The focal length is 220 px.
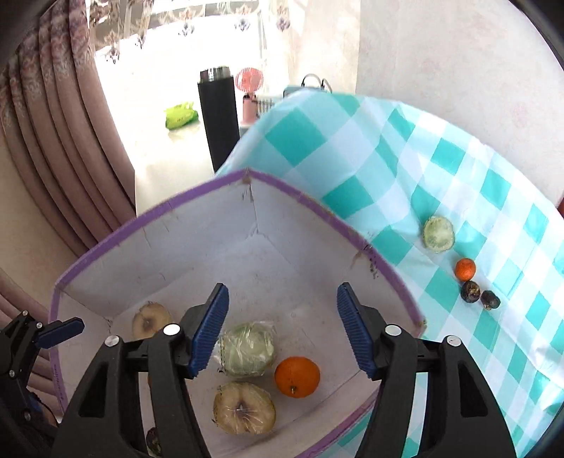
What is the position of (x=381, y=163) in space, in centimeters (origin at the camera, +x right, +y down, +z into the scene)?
(15.5, -11.1, 30.6)

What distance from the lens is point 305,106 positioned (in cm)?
24.9

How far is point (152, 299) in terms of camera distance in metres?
0.265

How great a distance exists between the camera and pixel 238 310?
0.850ft

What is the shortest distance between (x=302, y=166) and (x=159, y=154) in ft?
1.567

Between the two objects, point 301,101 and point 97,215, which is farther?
point 97,215

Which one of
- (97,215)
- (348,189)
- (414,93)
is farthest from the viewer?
(414,93)

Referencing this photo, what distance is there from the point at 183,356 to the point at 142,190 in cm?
47.7

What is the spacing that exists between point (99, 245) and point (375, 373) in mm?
294

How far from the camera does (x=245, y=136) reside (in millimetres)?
263

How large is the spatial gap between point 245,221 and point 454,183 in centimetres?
37.4

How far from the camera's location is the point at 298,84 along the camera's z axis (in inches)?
30.70

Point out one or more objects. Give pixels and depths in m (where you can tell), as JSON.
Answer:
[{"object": "bench", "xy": [511, 218]}, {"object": "loose fruit", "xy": [465, 268], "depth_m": 0.248}]

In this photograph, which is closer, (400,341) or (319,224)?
(400,341)

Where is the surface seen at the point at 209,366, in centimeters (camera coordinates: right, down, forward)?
(-8.7, 15.6, 21.1)

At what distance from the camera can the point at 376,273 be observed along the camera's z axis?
0.561 feet

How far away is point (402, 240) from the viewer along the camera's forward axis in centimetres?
32.4

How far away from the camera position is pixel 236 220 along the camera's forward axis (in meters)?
0.314
